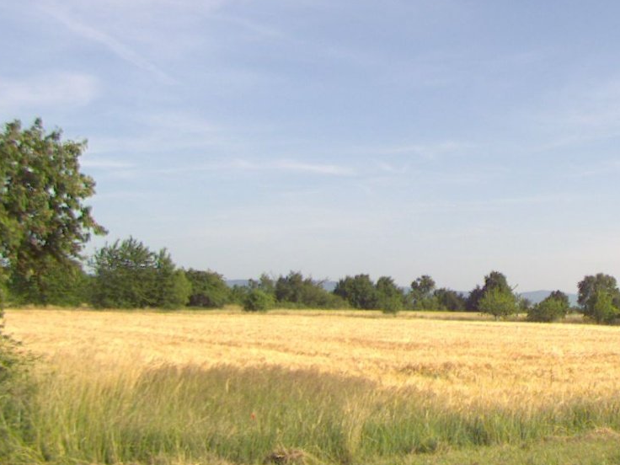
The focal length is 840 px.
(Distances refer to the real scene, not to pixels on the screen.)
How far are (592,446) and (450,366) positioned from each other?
1356 centimetres

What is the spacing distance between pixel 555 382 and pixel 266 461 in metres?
11.1

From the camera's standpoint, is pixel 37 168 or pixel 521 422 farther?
pixel 37 168

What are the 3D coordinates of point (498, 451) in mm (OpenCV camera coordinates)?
(2346, 2622, 10051)

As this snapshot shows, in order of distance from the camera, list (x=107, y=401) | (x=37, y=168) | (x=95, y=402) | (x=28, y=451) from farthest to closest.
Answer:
1. (x=37, y=168)
2. (x=107, y=401)
3. (x=95, y=402)
4. (x=28, y=451)

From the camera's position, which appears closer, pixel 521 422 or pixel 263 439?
pixel 263 439

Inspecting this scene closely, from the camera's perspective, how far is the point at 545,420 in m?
12.6

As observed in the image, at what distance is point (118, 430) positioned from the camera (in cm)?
1002

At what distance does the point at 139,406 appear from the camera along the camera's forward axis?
10755 mm

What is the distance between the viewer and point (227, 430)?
10593 mm

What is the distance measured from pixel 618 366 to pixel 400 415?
15.2 meters

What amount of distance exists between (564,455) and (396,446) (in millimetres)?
2532

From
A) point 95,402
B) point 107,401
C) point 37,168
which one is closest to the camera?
point 95,402

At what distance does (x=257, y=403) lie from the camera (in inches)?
504

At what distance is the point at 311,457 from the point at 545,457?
2.97m

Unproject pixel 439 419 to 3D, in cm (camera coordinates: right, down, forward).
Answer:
(190, 265, 1198)

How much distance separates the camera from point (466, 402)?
13.3 meters

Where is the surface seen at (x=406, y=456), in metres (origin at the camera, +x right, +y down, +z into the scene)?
(1.30, 2.90, 11.02)

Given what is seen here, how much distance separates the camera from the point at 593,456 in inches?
339

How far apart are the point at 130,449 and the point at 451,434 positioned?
429cm

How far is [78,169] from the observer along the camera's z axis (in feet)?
61.9

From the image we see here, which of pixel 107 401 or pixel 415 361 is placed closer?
pixel 107 401

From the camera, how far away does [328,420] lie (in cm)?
1117
